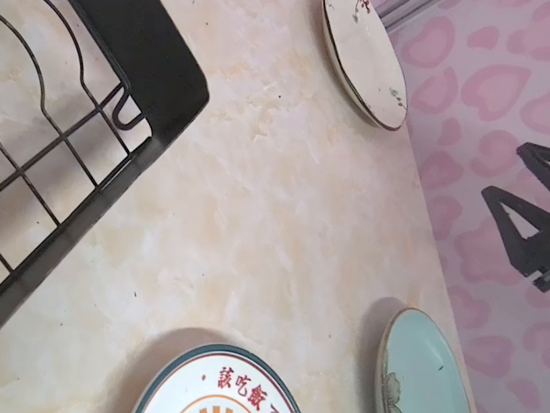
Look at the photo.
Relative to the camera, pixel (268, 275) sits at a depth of 0.381 m.
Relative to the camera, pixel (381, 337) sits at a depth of 0.509 m.
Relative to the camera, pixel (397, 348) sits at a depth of 0.502 m.
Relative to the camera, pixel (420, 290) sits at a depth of 0.628 m.
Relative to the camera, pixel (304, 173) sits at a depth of 0.480 m.
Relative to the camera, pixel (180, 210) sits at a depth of 0.317 m.
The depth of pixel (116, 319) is 0.245 m.
